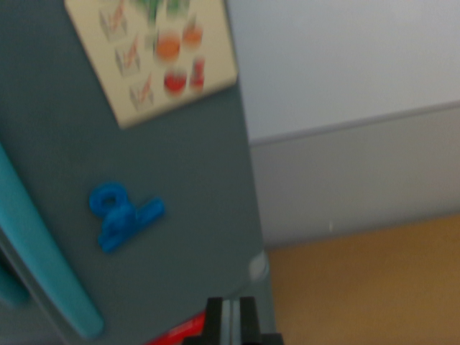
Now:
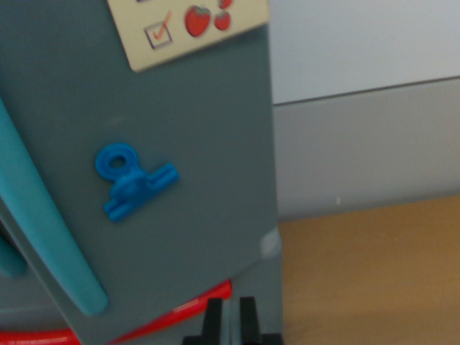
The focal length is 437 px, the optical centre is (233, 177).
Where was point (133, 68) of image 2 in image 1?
[120, 125]
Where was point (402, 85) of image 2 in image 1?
[372, 124]
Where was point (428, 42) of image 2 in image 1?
[391, 85]
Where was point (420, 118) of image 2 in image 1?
[392, 153]
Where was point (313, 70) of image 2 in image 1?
[289, 114]
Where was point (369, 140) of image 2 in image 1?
[348, 174]
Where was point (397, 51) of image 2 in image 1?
[364, 94]
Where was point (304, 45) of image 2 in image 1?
[279, 93]
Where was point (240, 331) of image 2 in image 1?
on the gripper
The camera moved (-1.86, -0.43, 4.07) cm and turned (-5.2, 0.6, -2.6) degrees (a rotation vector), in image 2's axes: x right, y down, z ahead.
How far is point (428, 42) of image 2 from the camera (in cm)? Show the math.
In image 1: (391, 85)
Lens distortion: small
With the camera's turn undone = (391, 85) rotated by (5.2, -0.6, 2.6) degrees = (394, 50)
Parallax in x = 394 - 428 = -34 px
Pixels from centre = 394 - 233 = 161 px
Depth = (focal length × move right - pixels from centre × move ahead) / parallax = (437 × (-1.86) - 161 × 4.07) / (-34) = (-812.82 - 655.27) / (-34) = -1468.09 / (-34) = 43.2 cm
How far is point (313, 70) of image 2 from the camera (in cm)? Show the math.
In image 1: (289, 114)
Lens distortion: small
With the camera's turn undone = (289, 114) rotated by (5.2, -0.6, 2.6) degrees = (289, 76)
Parallax in x = 289 - 313 = -24 px
Pixels from centre = 289 - 233 = 56 px
Depth = (focal length × move right - pixels from centre × move ahead) / parallax = (437 × (-1.86) - 56 × 4.07) / (-24) = (-812.82 - 227.92) / (-24) = -1040.74 / (-24) = 43.4 cm
